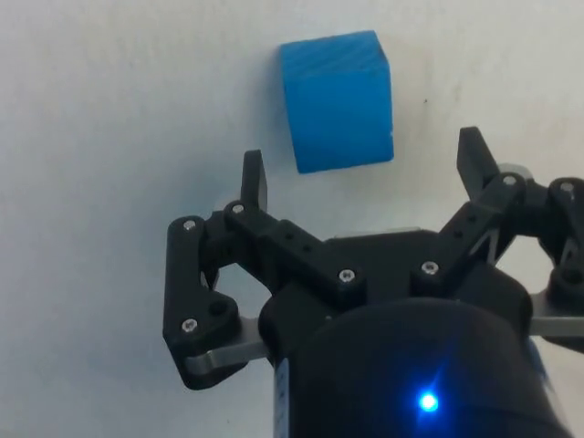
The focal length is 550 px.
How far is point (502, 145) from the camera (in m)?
0.325
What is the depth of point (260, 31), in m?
0.285
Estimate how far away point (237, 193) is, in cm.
34.3
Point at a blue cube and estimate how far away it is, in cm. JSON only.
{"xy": [336, 100], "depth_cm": 25.6}
